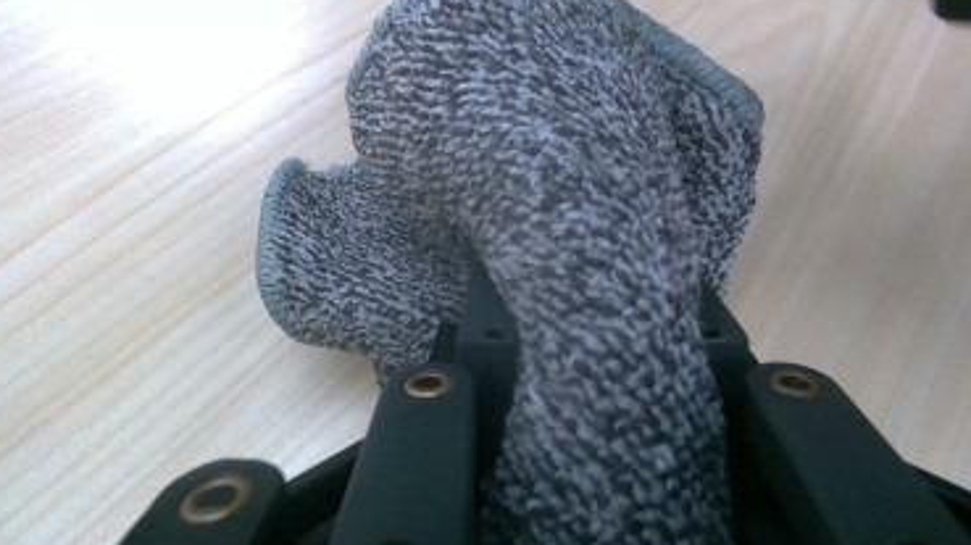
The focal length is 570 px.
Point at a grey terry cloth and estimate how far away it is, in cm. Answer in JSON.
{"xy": [556, 132], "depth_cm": 8.3}
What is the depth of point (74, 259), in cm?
16.3
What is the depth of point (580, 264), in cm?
7.7
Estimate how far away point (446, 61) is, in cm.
9.0
